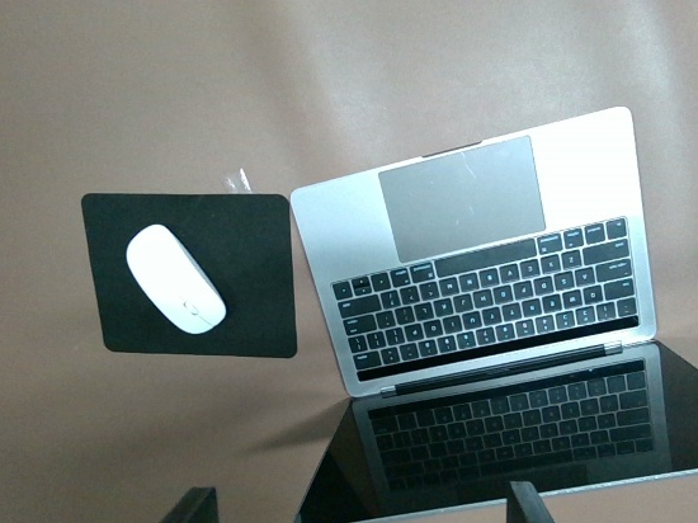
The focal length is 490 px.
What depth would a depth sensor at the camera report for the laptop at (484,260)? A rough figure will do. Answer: 0.45 metres.
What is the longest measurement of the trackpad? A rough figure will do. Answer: 0.13 metres.
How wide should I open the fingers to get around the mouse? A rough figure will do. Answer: 0.06 metres.
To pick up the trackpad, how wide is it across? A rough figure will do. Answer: 0.08 metres.
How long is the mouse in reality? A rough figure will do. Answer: 0.11 metres.
